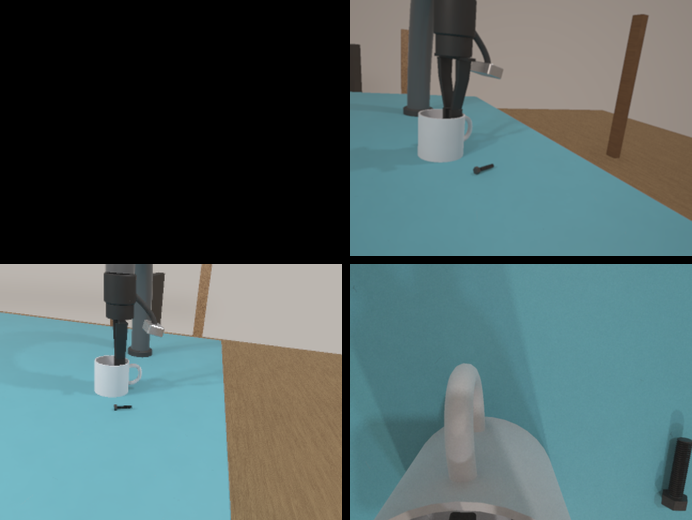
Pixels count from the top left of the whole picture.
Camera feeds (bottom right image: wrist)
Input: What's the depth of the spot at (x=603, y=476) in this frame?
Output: 0.177 m
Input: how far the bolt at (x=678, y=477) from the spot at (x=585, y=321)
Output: 0.104 m
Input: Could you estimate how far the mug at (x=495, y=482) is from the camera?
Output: 0.096 m
